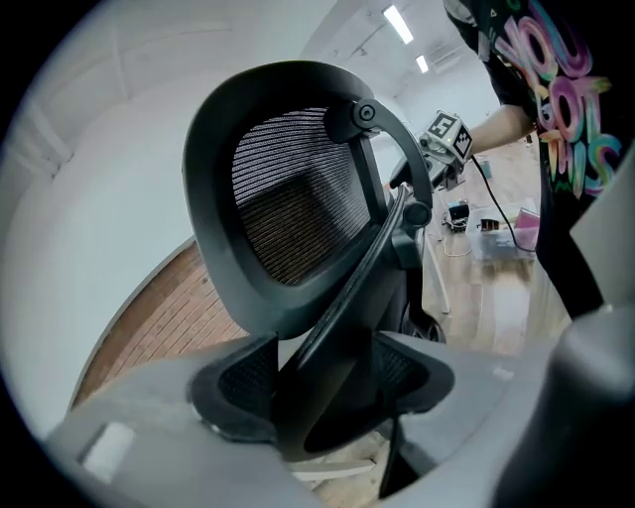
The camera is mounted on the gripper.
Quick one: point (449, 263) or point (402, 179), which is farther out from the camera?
That's point (449, 263).
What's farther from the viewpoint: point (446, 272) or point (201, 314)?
Point (446, 272).
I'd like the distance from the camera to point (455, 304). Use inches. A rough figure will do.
Approximately 33 inches.
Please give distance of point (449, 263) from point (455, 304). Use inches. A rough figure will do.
My estimate is 18 inches.
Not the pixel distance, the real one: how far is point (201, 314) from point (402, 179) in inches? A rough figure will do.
About 46 inches apart.
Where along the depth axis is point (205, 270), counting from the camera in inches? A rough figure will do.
31 inches or so.
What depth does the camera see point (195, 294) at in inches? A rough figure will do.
Roughly 29 inches.
